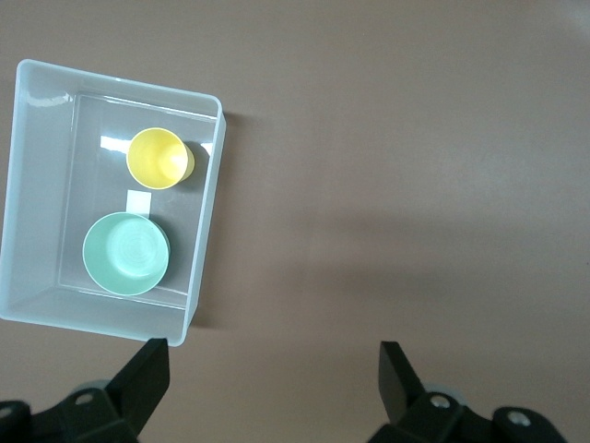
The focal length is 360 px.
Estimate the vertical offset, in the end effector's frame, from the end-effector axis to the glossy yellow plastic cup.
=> up: 12.5 centimetres
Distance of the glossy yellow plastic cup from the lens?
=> 52.6 centimetres
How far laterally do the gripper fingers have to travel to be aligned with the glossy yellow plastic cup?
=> left: 19.3 centimetres
